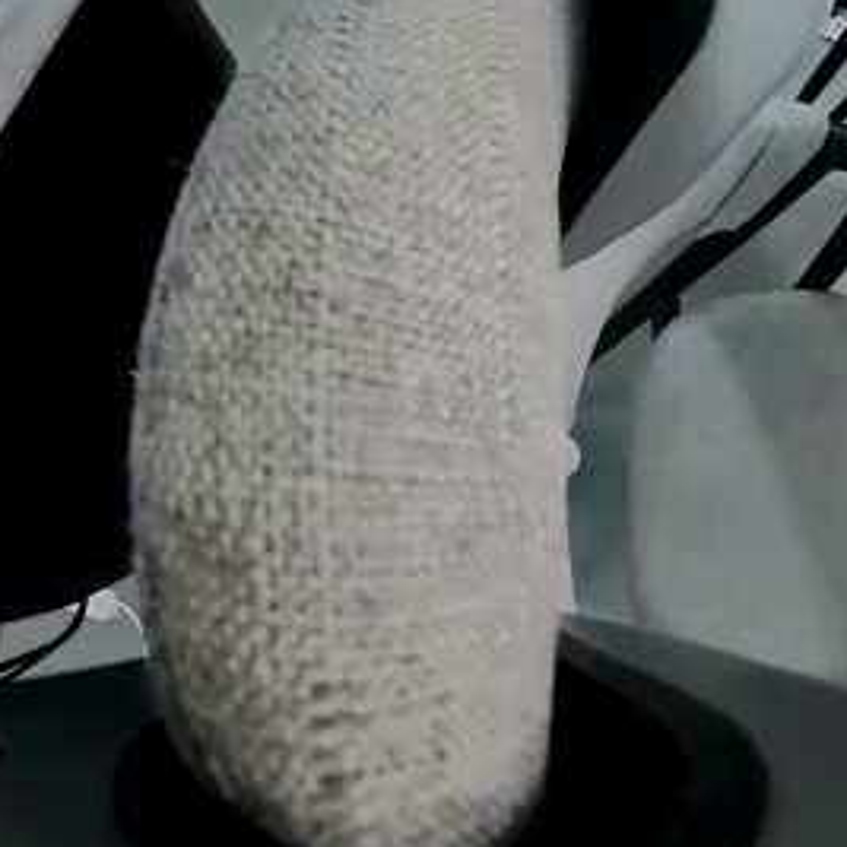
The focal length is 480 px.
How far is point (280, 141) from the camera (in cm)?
6.4
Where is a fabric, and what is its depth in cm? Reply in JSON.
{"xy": [350, 388], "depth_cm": 6.1}
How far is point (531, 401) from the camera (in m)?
0.08
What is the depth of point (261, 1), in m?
1.39
